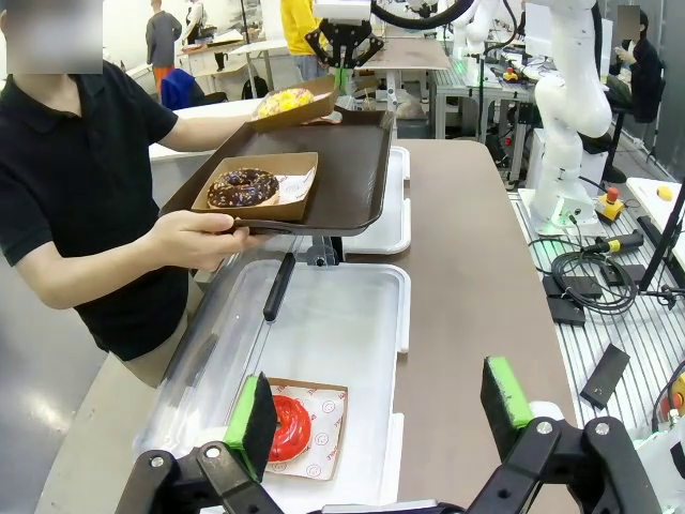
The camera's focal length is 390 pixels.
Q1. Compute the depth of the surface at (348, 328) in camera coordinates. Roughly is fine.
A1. The camera is 0.60 m from the surface at (348, 328).

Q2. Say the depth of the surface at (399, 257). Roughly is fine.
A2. Estimated at 0.72 m.

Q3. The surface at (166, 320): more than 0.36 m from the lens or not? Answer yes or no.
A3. yes

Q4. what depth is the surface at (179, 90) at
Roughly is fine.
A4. I'd estimate 3.06 m.

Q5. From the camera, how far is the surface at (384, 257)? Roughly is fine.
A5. 0.72 m from the camera.

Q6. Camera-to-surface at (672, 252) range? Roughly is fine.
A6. Looks like 0.77 m.

